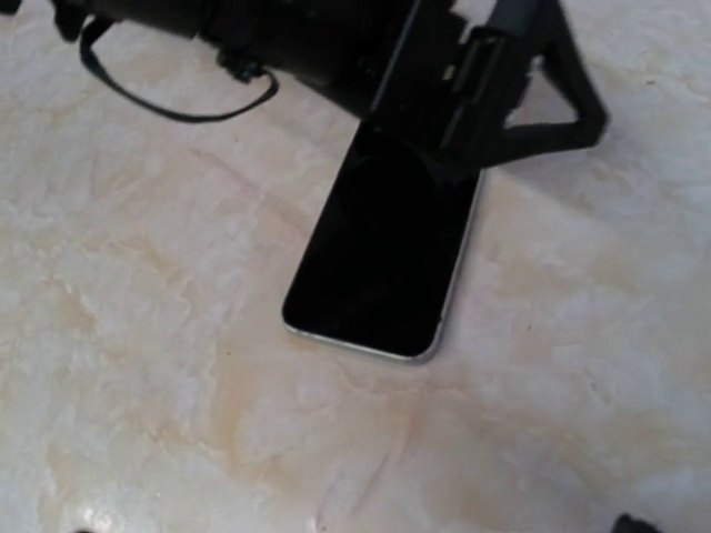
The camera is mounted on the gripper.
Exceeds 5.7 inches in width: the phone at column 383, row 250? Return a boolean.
False
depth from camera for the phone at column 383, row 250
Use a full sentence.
Seen from the camera, the phone at column 383, row 250 lies at a depth of 10.2 inches.
